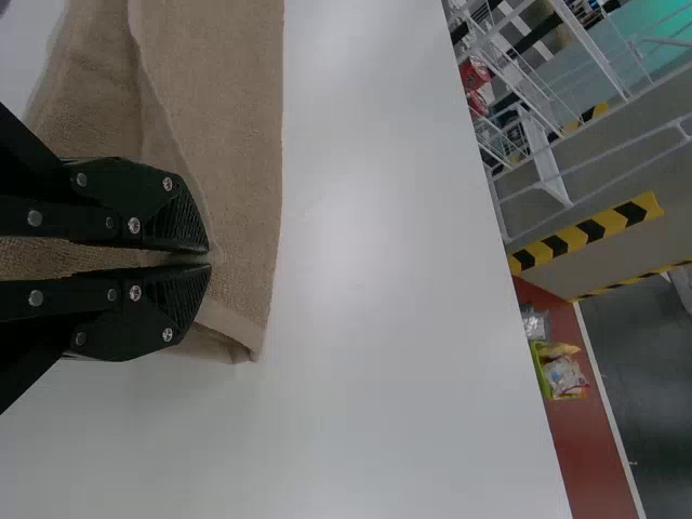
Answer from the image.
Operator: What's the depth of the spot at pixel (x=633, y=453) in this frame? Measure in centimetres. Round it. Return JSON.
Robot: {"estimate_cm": 259}
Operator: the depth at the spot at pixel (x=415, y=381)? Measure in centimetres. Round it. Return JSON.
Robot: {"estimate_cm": 39}
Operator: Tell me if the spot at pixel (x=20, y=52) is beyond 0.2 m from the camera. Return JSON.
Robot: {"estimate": true}
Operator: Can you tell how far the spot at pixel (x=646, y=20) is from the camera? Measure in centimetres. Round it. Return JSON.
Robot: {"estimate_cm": 227}
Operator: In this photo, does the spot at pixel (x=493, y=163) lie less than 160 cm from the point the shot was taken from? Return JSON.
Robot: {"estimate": false}
